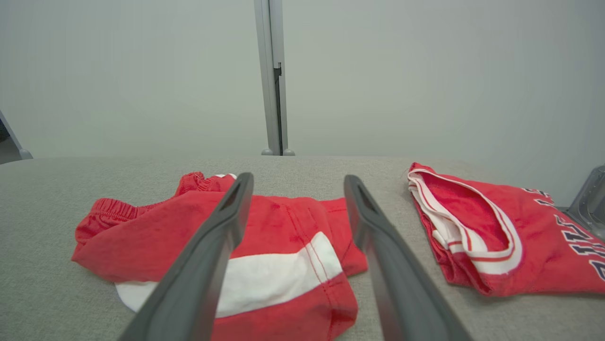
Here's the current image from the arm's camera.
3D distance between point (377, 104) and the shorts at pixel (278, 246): 567 mm
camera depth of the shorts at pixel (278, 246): 175 mm
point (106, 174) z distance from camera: 386 mm
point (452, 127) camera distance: 647 mm
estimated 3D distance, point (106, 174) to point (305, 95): 481 mm
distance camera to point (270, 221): 194 mm
